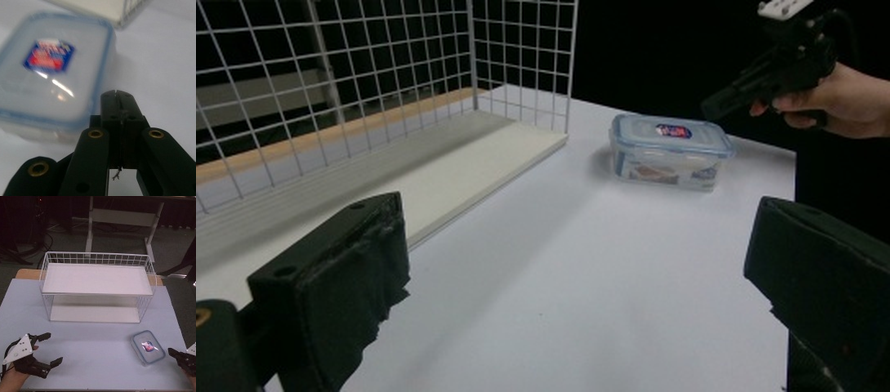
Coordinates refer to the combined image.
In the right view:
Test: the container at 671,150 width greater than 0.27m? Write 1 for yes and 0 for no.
0
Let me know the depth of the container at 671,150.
0.366m
